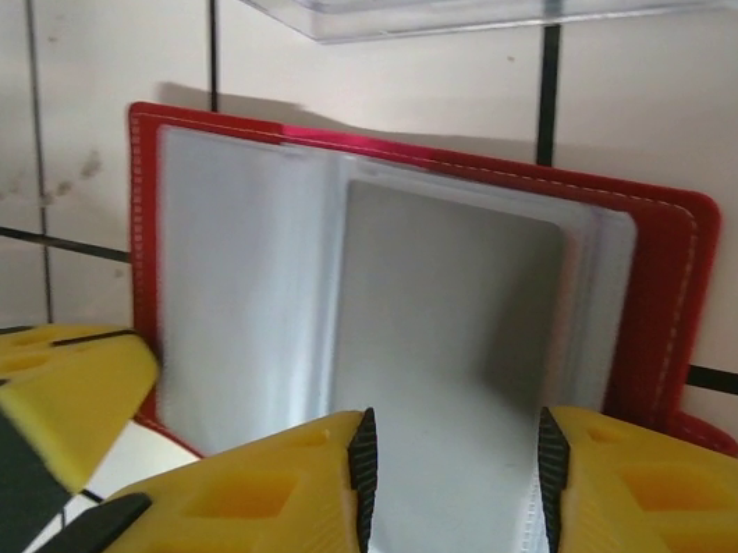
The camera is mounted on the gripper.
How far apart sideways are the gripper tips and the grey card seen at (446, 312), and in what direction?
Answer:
left: 0.2 centimeters
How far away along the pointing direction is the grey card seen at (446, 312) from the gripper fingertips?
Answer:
approximately 2.4 centimeters
